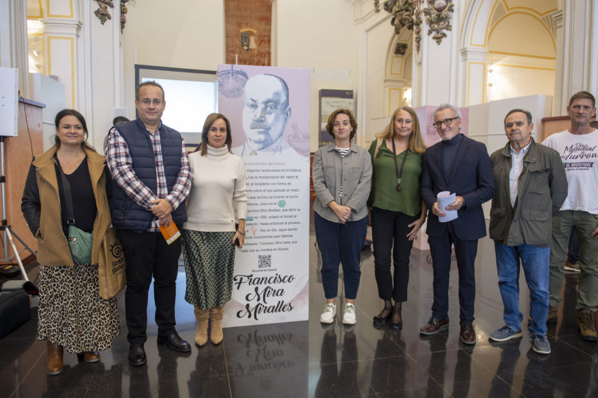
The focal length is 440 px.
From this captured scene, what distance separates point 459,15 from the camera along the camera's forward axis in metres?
8.30

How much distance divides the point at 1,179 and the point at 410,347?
3.75 m

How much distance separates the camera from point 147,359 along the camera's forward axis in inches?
104

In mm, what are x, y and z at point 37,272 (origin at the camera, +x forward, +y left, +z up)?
(4484, 2643, -744)

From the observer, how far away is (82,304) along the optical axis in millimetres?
2449

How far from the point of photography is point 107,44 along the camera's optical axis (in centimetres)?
797

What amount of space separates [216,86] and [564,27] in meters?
5.33

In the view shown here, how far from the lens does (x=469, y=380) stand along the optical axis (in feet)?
7.99

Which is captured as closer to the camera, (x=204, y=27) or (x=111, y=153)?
(x=111, y=153)

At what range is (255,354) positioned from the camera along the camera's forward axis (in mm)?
2743

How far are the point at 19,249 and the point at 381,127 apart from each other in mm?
5969

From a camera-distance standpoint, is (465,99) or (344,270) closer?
(344,270)

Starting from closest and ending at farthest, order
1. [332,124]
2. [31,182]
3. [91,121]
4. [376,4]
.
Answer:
1. [31,182]
2. [332,124]
3. [91,121]
4. [376,4]

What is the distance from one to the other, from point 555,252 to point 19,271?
4.82 m

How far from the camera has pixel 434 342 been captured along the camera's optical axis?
2.92 m

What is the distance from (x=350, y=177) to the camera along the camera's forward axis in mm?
2938

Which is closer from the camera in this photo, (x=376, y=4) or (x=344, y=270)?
(x=344, y=270)

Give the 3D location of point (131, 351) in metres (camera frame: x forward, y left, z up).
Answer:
(2.59, 0.98, -0.89)

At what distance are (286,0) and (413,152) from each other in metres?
11.3

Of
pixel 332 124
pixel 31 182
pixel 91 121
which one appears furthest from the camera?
pixel 91 121

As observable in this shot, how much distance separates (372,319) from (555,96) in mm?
4913

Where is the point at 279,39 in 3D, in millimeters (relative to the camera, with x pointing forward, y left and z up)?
(12814, 557, 4629)

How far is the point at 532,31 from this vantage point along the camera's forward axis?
1267 cm
